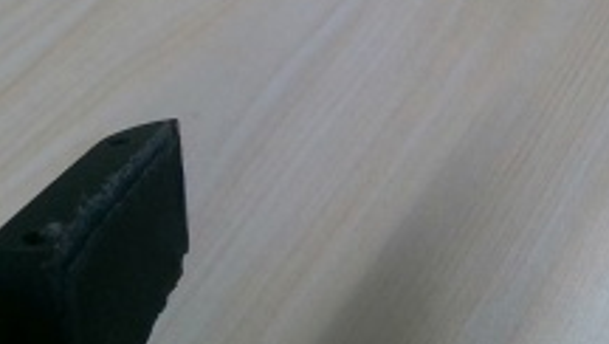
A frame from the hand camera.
<question>please estimate depth for pixel x=404, y=100
Reply in plain English.</question>
<answer>I'd estimate 0.180 metres.</answer>
<question>Estimate how far from the lens pixel x=370, y=308 is. Reply in plain English.</question>
<answer>Depth: 0.160 metres.</answer>
<question>the depth at pixel x=339, y=170? Reply in plain English.</question>
<answer>I'd say 0.172 metres.</answer>
<question>Guess how far pixel x=4, y=125 is from the lens. Reply in plain English.</question>
<answer>Its depth is about 0.180 metres.</answer>
<question>What is the depth value of pixel x=201, y=277? Reply in plain English.</question>
<answer>Around 0.164 metres.</answer>
<question>please estimate depth for pixel x=54, y=221
Reply in plain English.</question>
<answer>The depth is 0.071 metres.</answer>
